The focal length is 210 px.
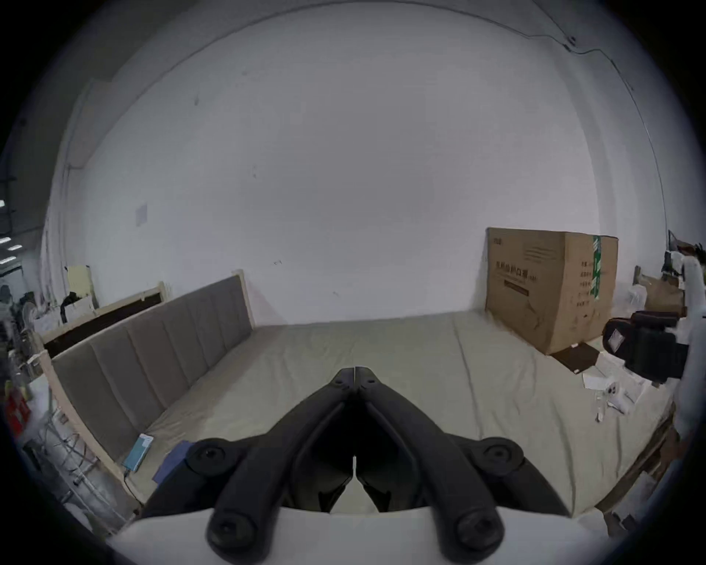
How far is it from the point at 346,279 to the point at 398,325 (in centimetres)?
39.0

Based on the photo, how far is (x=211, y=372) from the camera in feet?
2.453

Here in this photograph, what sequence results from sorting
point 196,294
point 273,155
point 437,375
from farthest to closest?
point 273,155 > point 196,294 > point 437,375

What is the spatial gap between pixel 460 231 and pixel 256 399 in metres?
1.282

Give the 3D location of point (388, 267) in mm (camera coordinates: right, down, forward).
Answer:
(195, -92, 1162)

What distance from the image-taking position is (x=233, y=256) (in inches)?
47.17

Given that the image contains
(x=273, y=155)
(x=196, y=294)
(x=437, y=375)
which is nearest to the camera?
(x=437, y=375)

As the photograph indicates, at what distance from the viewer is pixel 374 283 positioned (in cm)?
118.8

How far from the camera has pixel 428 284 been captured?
1.171 metres

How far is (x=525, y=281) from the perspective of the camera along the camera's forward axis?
0.761 metres

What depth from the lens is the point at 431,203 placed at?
1.065 meters

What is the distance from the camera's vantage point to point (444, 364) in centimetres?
71.1

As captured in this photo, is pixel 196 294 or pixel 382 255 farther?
pixel 382 255

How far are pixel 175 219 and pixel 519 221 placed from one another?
7.915 feet

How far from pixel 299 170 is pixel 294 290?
708 millimetres

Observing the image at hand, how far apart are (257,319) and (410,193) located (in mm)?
1224

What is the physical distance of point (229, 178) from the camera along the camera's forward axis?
42.57 inches

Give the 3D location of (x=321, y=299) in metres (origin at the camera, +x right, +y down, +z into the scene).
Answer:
(-0.187, 0.097, 1.228)

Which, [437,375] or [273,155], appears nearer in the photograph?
[437,375]

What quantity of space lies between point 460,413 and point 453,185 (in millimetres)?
1118

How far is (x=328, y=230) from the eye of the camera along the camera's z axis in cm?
113.4

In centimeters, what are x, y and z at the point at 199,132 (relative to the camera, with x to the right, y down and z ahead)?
(-113.4, -111.5, 99.4)

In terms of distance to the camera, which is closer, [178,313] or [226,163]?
[178,313]
